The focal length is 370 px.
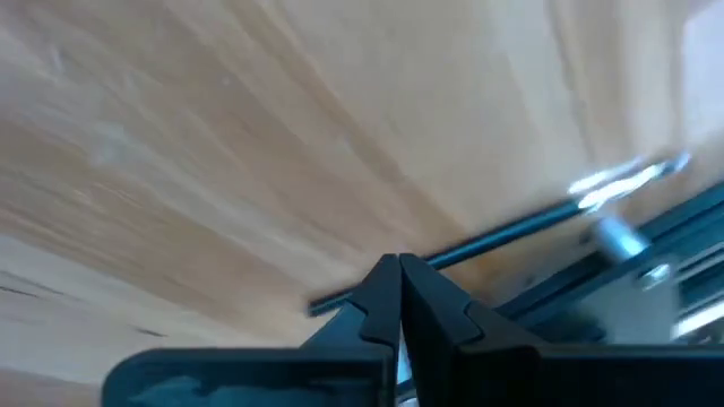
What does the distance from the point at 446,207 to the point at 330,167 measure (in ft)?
0.143

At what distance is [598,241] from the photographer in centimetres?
14.4

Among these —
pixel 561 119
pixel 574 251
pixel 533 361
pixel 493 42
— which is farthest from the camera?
pixel 574 251

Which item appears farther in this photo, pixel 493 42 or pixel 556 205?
pixel 556 205

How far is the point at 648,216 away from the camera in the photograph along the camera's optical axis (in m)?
0.160

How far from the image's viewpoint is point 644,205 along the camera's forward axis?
0.502 feet

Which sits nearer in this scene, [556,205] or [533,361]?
[533,361]

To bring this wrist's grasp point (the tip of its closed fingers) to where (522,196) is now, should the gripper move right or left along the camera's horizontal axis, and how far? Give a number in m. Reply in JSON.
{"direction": "right", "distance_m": 0.043}

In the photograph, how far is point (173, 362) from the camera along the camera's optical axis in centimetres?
3.4

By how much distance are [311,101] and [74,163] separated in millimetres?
54

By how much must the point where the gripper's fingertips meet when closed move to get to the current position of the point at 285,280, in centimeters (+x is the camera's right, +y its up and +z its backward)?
(-3.9, -0.8, -1.6)

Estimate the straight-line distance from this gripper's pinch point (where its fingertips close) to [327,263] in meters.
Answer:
0.030

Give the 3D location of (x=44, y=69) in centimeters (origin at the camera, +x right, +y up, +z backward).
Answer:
(-6.1, 2.5, -6.8)

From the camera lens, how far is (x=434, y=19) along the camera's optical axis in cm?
8.0

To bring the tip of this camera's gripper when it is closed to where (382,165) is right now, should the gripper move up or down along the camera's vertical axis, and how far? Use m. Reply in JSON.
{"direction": "up", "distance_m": 0.029}

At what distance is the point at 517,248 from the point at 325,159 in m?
0.093

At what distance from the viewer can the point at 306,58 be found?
0.079 m

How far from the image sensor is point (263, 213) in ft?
0.340

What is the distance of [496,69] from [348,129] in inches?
1.58

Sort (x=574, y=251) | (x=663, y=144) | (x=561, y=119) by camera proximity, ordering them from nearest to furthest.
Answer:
1. (x=561, y=119)
2. (x=663, y=144)
3. (x=574, y=251)

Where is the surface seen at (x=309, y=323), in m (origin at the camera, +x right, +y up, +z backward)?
(-0.024, -0.048, -0.146)

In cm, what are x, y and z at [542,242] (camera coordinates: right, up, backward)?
(7.1, -1.6, -15.1)

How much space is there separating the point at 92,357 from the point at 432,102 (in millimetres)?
141

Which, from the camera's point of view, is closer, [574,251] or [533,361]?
[533,361]

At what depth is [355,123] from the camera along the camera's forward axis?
0.303 feet

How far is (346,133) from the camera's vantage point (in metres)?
0.094
